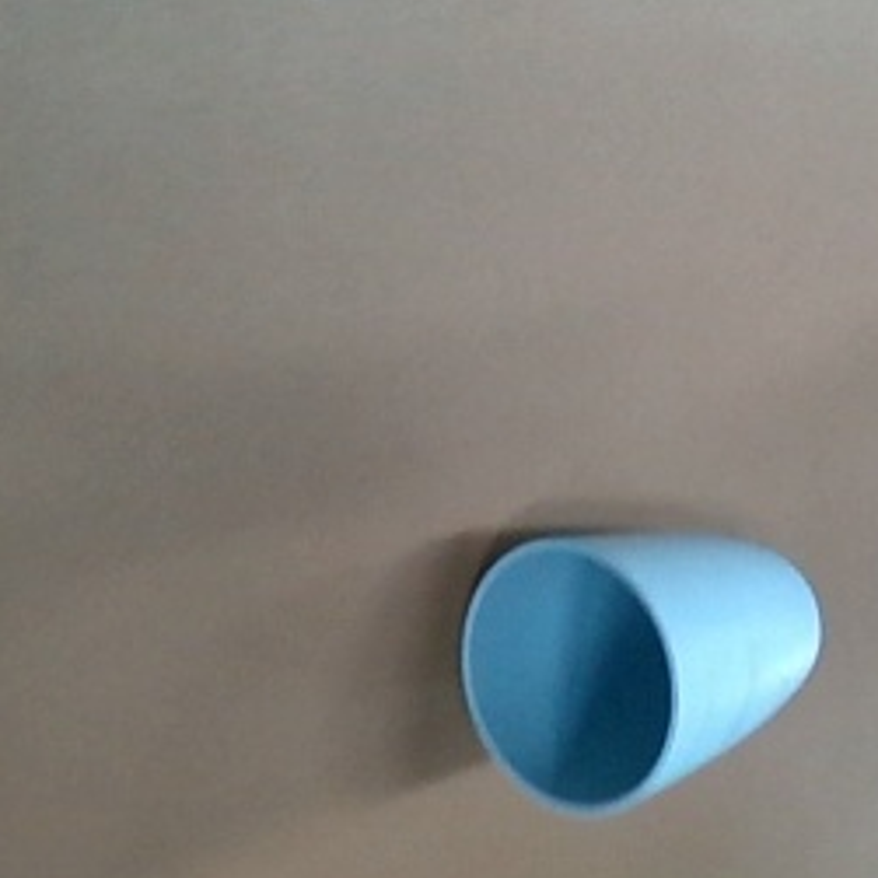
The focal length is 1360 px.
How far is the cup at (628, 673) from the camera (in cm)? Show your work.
True span ~ 11.1 cm
Opposite edges: (459, 673), (809, 673)
Apparent span = 809 - 459 = 350 px
Depth = focal length * true span / apparent span = 1360 * 11.1 / 350 = 43.1 cm
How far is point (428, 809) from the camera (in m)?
0.415
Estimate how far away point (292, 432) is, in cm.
33.3
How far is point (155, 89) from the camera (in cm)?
28.0
